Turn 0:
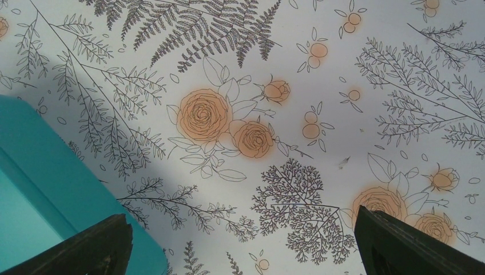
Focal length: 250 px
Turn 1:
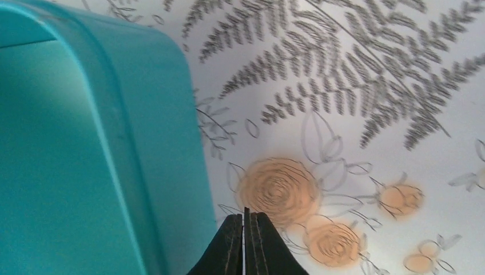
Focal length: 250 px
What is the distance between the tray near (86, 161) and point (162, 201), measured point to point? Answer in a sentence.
Going straight from the tray near (86, 161) to point (162, 201) covers 75 millimetres.

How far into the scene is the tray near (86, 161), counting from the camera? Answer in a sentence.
The estimated depth of the tray near (86, 161) from the camera is 128 millimetres.

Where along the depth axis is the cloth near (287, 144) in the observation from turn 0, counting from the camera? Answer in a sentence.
Seen from the camera, the cloth near (287, 144) in the observation from turn 0 lies at a depth of 181 millimetres.

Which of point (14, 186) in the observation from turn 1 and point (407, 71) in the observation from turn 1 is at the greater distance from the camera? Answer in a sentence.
Of point (14, 186) in the observation from turn 1 and point (407, 71) in the observation from turn 1, the one with the larger depth is point (14, 186) in the observation from turn 1.

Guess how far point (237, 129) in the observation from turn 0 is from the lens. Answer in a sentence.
The z-distance from the camera to point (237, 129) in the observation from turn 0 is 181 millimetres.

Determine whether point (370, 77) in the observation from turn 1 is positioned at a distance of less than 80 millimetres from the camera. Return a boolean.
False

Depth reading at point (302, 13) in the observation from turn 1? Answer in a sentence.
Point (302, 13) in the observation from turn 1 lies at roughly 97 millimetres from the camera.

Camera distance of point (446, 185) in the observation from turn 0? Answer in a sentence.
The depth of point (446, 185) in the observation from turn 0 is 179 millimetres.

